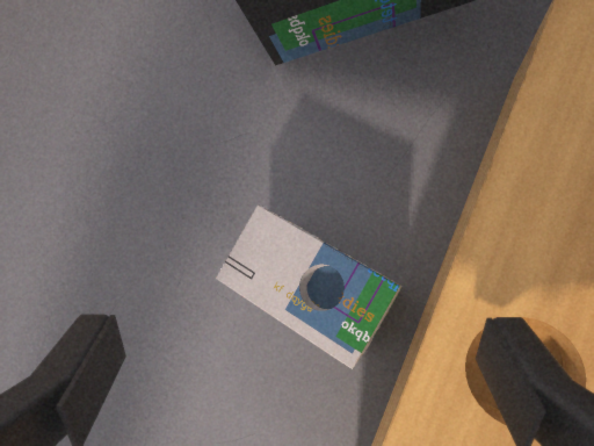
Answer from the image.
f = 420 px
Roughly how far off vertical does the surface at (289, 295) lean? 90 degrees
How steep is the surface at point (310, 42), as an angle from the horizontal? 90 degrees
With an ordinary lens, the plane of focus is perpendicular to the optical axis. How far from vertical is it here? 73 degrees
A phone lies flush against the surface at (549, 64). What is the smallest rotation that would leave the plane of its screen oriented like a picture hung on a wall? 90 degrees
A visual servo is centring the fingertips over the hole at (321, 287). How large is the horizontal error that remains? 13 millimeters
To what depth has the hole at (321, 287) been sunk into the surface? 12 millimeters
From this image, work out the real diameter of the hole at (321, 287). 16 millimeters
